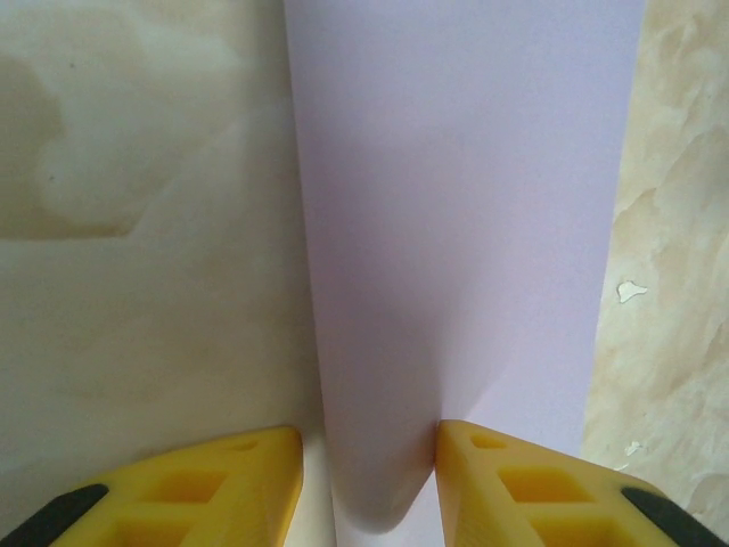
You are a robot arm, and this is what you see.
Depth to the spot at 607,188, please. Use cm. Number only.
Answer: 11.3
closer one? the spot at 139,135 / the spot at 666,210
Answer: spot at 139,135
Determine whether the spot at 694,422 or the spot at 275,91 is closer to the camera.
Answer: spot at 275,91
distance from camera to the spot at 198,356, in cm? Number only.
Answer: 7.6
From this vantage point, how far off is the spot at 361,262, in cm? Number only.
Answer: 8.1
